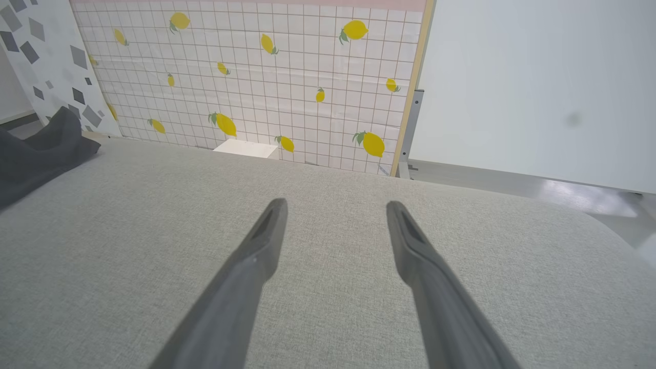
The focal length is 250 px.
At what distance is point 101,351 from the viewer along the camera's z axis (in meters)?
0.181

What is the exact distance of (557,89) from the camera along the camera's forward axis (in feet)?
2.609

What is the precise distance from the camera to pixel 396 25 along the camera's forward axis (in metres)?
0.674

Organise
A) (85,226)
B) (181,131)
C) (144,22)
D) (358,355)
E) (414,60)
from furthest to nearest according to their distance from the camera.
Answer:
(181,131)
(144,22)
(414,60)
(85,226)
(358,355)

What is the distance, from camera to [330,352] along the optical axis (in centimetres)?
19.4

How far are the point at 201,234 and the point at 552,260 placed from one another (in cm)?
41.1

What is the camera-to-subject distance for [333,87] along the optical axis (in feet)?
2.625

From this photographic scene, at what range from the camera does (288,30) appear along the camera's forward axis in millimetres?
743

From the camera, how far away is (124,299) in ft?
0.715

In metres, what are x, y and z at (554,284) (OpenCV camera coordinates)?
(0.245, 0.107, 0.260)

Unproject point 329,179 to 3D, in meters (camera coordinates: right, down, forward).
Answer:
(0.004, -0.007, 0.396)

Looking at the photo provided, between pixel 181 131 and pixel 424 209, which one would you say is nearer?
pixel 424 209

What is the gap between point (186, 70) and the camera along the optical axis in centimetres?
88.6

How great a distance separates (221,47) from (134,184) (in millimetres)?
638

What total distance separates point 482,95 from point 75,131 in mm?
1081

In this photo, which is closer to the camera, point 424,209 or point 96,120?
point 424,209

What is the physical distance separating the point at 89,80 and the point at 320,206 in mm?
1245
